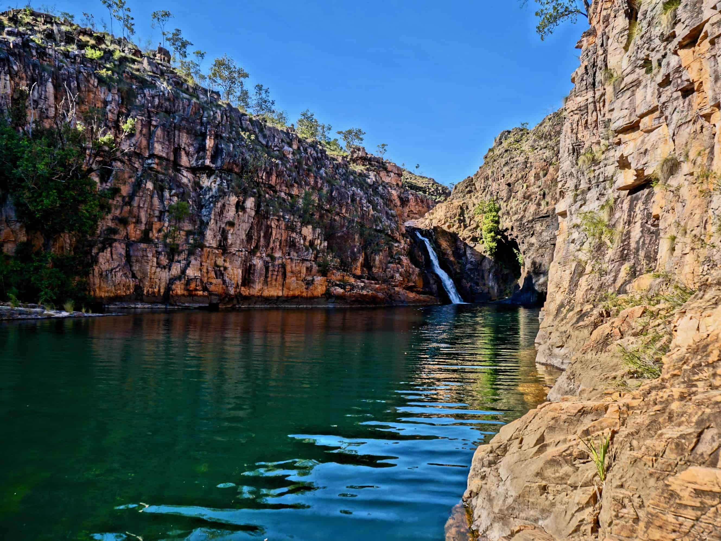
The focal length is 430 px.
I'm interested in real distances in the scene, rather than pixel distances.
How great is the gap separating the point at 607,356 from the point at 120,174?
163ft

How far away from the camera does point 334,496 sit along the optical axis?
5.50 metres

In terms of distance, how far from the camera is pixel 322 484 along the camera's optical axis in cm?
587

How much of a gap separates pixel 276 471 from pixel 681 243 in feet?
31.7

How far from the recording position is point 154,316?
35.0 meters

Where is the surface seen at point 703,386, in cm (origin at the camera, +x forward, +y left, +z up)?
(407, -322, -109)

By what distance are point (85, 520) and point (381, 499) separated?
11.2 ft

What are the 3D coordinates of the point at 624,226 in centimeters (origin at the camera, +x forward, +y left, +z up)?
(1420, -865, 143)

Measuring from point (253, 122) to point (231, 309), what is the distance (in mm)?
31259

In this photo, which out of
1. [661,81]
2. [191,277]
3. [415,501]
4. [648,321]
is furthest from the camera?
[191,277]

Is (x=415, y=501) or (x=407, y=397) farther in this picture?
(x=407, y=397)

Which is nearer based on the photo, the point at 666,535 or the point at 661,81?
the point at 666,535

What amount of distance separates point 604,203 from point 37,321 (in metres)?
33.2

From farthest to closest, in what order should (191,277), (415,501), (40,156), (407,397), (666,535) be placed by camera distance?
(191,277) → (40,156) → (407,397) → (415,501) → (666,535)

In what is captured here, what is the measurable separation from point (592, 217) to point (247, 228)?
44.8 m

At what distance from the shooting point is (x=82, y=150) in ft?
138

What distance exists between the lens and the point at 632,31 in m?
16.9

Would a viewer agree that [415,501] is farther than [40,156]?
No

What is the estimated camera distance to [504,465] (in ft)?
16.3

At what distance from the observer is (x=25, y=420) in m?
8.33

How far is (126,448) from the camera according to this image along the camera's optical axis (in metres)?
7.07

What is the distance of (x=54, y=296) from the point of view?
117ft

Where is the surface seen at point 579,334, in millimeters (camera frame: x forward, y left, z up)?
(13398, -6771, -1966)
